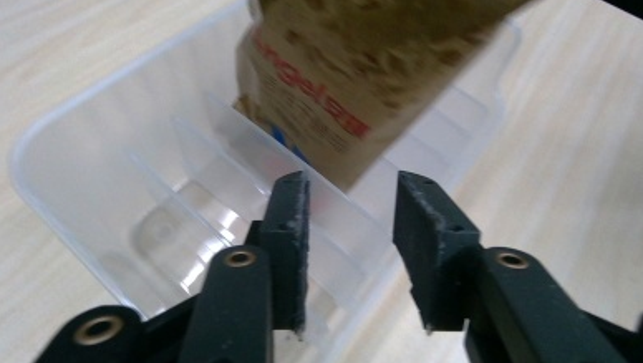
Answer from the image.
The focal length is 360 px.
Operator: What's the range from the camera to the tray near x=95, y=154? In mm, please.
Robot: about 170 mm
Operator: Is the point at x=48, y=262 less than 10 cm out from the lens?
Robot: nope
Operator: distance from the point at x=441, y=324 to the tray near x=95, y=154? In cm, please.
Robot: about 16.7 cm
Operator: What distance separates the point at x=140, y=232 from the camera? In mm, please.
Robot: about 214 mm
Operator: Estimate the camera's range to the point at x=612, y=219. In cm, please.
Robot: about 26.2 cm
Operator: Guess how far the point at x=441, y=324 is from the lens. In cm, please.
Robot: about 8.3 cm
